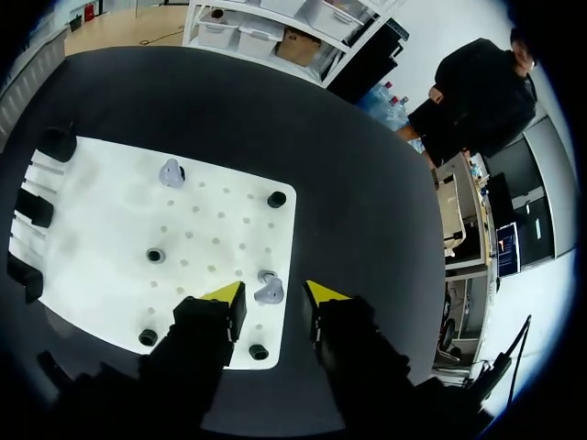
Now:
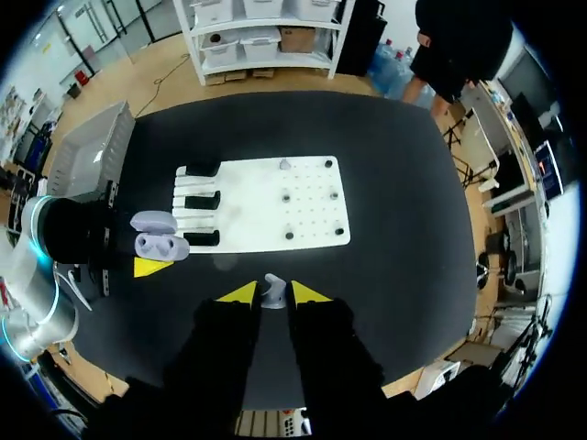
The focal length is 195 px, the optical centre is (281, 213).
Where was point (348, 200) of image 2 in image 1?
[294, 283]
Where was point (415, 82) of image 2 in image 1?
[404, 132]
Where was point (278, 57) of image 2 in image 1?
[270, 58]
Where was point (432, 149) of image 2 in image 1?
[428, 213]
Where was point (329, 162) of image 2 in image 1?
[280, 197]
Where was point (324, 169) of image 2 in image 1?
[263, 206]
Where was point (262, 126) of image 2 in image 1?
[185, 93]
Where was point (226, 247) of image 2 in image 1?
[54, 303]
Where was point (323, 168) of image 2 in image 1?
[262, 204]
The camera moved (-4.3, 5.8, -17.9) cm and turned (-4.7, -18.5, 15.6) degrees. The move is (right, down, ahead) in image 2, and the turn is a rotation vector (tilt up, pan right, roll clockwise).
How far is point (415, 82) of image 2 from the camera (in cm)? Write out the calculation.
In image 1: (404, 132)
Lens distortion: too large to triangulate
Depth by eye: about 93.6 cm
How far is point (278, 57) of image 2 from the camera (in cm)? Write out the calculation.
In image 1: (270, 58)
Lens distortion: too large to triangulate
Depth by eye: about 124.6 cm
